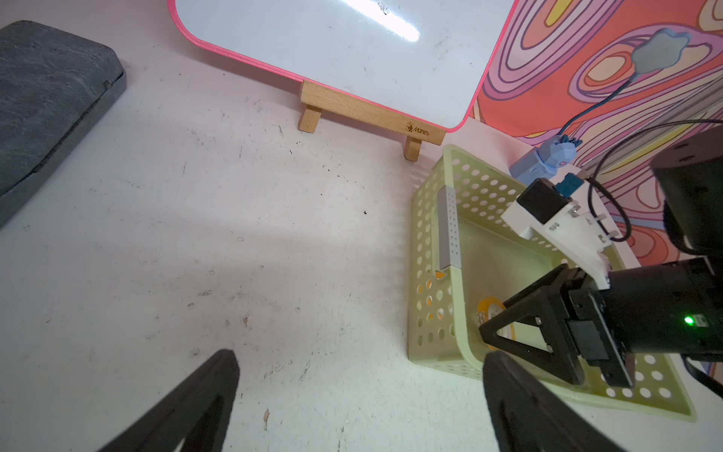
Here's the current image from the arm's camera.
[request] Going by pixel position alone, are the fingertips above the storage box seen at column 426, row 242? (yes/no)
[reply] no
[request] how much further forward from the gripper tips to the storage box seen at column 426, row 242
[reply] 16.3 cm
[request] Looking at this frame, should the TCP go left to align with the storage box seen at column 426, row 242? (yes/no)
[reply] no
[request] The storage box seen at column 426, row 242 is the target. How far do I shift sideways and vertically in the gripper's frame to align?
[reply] 6.6 cm to the right; 4.7 cm down
